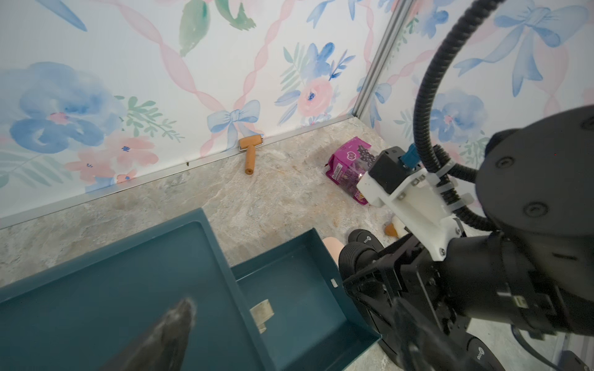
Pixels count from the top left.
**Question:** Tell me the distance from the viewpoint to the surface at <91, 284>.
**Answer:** 5.5 inches.

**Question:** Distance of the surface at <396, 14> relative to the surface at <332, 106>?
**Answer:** 11.4 inches.

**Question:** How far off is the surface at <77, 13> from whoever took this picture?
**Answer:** 11.0 inches.

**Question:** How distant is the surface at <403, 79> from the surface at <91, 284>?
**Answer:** 32.1 inches.

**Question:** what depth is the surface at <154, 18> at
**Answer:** 12.8 inches.

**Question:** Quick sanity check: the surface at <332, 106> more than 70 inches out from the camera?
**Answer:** No.

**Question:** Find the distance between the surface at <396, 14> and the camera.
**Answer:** 23.9 inches.

